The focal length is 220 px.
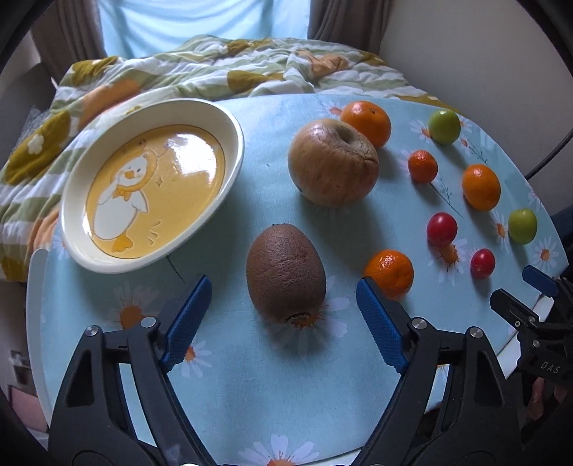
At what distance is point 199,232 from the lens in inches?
6.68

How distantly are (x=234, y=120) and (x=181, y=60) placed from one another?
0.765 m

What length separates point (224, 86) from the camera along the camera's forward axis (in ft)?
1.824

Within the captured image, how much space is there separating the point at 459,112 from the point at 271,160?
66.3 centimetres

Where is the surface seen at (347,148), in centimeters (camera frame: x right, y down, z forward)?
(4.2, -4.8, 13.9)

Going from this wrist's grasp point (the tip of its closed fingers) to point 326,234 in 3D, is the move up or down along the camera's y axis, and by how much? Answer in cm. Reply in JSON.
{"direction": "up", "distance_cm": 2.3}

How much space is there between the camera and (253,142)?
0.222 m

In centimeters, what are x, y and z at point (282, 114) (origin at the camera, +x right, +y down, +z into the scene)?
(-0.4, -12.8, 25.0)

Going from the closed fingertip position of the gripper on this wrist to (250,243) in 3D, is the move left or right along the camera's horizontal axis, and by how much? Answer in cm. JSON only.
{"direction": "left", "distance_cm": 2.6}

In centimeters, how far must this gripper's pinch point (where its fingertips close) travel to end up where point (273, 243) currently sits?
2.2

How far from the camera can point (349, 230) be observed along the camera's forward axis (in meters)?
0.178

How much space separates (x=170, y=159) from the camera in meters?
0.197

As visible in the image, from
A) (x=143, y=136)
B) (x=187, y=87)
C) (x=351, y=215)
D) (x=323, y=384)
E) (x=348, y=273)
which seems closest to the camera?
(x=323, y=384)

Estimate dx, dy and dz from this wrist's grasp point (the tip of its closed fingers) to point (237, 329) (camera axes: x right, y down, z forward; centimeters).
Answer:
(-3.3, 4.0, 0.6)

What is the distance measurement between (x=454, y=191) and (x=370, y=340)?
0.206m

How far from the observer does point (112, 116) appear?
0.455m

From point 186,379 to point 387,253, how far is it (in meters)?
0.167

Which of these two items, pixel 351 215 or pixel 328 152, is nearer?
pixel 328 152

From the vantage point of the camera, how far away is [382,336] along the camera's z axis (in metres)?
0.078

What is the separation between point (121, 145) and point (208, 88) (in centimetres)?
46.3

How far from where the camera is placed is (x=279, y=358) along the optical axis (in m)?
0.128

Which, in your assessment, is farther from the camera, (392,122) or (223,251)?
(392,122)

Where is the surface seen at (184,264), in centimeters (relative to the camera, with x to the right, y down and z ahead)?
(-7.7, 3.4, 15.6)

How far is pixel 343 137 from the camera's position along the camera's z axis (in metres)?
0.155

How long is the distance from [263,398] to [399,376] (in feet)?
0.333

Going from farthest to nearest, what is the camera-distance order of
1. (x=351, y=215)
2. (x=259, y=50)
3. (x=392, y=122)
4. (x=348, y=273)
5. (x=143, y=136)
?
(x=259, y=50), (x=392, y=122), (x=143, y=136), (x=351, y=215), (x=348, y=273)
